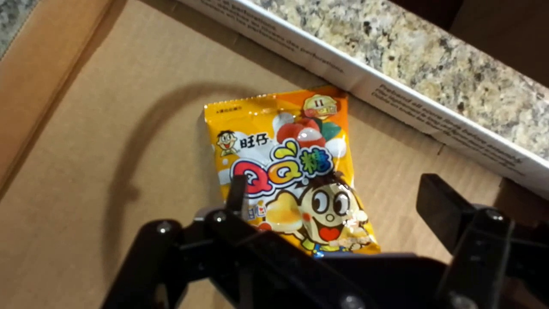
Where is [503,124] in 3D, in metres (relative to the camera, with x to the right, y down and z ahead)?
(0.151, -0.021, 0.210)

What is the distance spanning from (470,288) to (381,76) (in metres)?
0.12

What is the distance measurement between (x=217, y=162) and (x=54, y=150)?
0.10 meters

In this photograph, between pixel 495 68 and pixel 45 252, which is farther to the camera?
pixel 495 68

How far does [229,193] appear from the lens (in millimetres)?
135

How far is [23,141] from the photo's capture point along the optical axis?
0.627 ft

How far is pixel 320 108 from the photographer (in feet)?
0.62

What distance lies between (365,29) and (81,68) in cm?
18.4

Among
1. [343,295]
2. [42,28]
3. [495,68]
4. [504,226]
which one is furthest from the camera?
[495,68]

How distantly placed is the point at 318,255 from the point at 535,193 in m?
0.15

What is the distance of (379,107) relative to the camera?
0.644 ft

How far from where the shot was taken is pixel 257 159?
0.599 feet

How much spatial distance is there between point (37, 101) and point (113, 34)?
0.197 feet

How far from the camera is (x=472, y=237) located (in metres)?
0.10

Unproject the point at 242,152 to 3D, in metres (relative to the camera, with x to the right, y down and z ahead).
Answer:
(-0.020, -0.001, 0.184)

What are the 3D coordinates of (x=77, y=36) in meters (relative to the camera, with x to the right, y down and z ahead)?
(-0.119, -0.071, 0.188)

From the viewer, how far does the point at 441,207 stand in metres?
0.14

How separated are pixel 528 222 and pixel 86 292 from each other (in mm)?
280

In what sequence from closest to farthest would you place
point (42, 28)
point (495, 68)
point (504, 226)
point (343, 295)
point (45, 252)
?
point (343, 295), point (504, 226), point (42, 28), point (45, 252), point (495, 68)

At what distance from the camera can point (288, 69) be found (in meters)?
0.20

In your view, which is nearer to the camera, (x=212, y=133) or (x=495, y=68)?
(x=212, y=133)

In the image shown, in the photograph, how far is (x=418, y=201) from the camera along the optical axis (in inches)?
6.35

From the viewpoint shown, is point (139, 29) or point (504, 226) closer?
point (504, 226)
